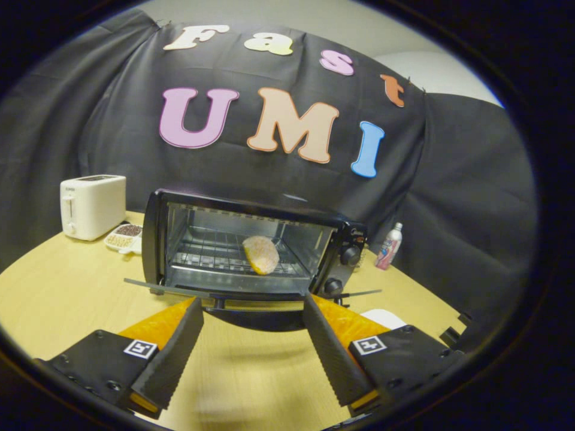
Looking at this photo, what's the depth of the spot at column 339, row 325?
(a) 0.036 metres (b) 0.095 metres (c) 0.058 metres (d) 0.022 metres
b

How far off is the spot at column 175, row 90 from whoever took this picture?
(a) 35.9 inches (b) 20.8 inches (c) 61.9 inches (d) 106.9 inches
b

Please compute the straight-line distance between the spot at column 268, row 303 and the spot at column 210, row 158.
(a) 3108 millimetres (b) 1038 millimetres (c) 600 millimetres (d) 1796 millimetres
c

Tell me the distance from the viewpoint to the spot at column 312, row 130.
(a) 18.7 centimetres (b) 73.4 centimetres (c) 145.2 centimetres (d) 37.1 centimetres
b

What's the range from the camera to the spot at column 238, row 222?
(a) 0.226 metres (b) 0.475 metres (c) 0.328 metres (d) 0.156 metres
b

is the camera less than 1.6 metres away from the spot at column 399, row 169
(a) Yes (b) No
a

